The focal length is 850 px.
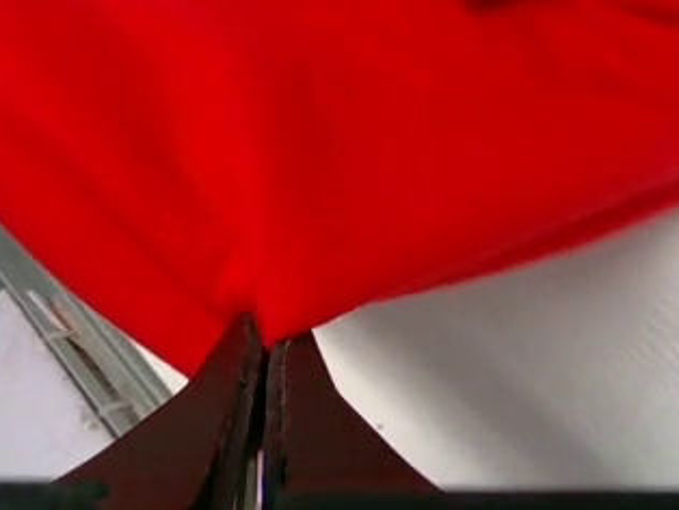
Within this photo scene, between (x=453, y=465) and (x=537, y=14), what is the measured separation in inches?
6.32

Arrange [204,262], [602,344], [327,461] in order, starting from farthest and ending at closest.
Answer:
1. [602,344]
2. [204,262]
3. [327,461]

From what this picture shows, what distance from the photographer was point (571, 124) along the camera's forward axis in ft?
0.854

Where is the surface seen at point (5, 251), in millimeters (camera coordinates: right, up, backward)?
(-181, 2, -452)

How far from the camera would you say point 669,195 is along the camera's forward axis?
26.3 cm

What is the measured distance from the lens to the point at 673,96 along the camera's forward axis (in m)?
0.260

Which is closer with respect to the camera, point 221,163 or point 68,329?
point 221,163

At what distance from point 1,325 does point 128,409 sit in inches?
3.91

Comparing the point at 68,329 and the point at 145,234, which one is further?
the point at 68,329

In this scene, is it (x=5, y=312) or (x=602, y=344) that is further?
(x=5, y=312)

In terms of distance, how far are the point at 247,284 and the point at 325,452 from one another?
7.1cm

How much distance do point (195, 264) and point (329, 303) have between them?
0.029 metres

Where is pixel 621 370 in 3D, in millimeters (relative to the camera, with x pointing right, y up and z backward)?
(91, -37, -277)

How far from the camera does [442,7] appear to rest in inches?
11.37

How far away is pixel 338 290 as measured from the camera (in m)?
0.159

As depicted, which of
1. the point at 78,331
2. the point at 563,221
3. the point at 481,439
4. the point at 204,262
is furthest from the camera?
the point at 78,331

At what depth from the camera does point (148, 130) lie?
17.9 cm

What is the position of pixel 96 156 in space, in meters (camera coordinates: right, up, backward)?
(-0.051, 0.021, -0.175)

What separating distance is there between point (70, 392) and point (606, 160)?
285mm

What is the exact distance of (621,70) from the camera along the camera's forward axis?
267 millimetres

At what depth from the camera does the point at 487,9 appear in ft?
0.938

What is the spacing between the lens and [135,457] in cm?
8.3
